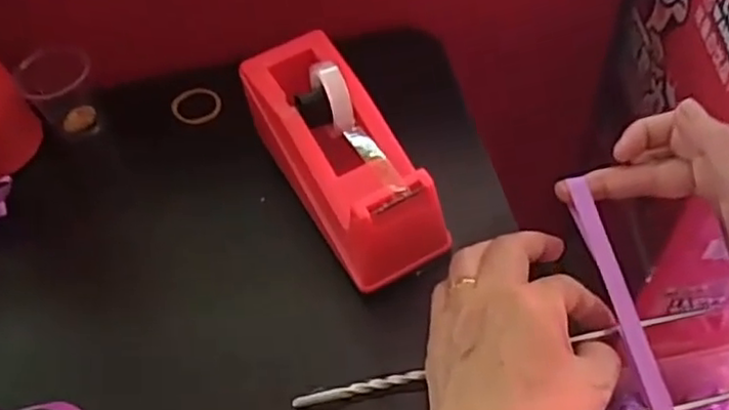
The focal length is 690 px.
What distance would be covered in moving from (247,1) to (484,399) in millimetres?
410

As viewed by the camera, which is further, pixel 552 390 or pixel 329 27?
pixel 329 27

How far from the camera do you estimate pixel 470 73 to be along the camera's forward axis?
0.60m

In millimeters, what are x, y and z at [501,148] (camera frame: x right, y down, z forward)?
(120, -50, 605)

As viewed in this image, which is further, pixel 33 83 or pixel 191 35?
pixel 191 35

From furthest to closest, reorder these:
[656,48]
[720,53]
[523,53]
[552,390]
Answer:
[523,53] > [656,48] > [720,53] > [552,390]

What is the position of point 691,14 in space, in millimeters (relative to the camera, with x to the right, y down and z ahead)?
(220, -127, 462)

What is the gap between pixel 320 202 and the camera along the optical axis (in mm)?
384

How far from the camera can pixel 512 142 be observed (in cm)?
60.2

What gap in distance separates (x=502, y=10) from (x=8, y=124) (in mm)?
388

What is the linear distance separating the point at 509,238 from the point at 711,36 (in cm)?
20.1

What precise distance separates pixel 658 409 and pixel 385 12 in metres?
0.40

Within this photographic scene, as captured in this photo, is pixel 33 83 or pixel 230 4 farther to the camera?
pixel 230 4

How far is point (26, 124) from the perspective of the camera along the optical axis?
0.48 meters

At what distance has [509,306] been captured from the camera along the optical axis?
1.023 feet

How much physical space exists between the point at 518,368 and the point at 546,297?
3.8cm

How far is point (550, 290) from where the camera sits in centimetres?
31.9

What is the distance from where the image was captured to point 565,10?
1.880 feet

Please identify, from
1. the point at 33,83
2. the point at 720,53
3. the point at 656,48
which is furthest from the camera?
the point at 656,48

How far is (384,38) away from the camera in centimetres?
49.8

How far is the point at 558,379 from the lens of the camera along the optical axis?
0.29 m

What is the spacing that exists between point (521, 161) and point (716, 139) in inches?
10.75

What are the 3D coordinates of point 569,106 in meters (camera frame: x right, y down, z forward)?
(0.179, -0.086, 0.597)
